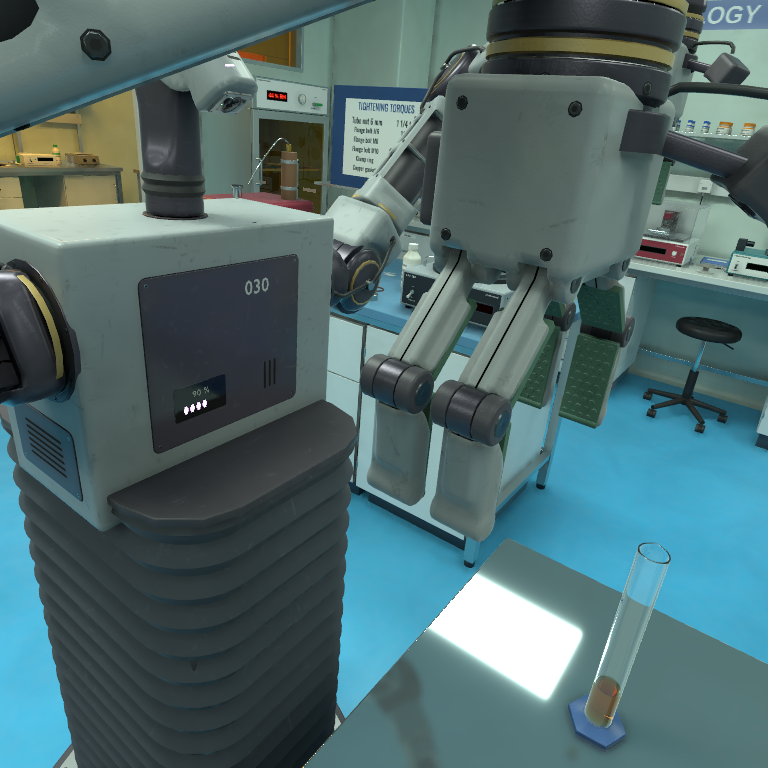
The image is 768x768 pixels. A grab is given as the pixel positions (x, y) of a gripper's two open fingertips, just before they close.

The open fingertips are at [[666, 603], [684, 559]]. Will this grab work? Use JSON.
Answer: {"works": false, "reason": "slips"}

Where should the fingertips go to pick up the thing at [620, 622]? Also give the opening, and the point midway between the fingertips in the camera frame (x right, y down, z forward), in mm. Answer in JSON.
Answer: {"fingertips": [[618, 566], [673, 590]], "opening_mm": 52, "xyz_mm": [262, 194, 569]}

